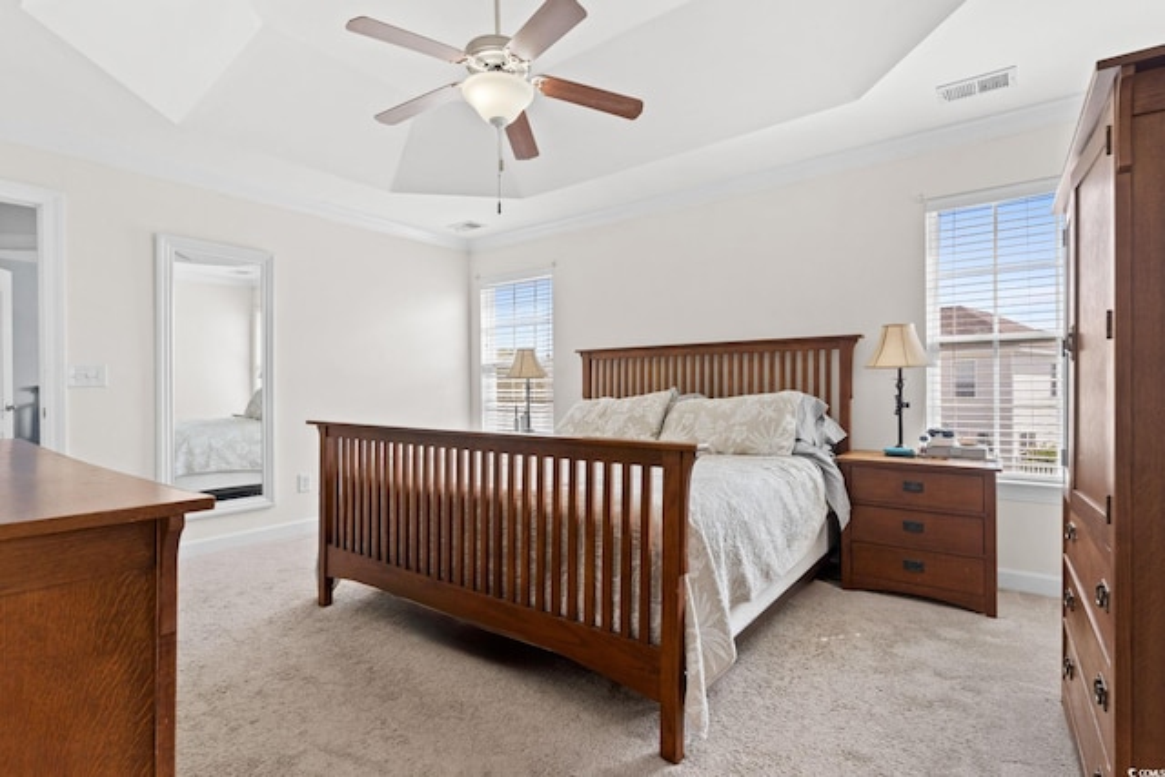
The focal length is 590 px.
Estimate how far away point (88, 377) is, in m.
3.38
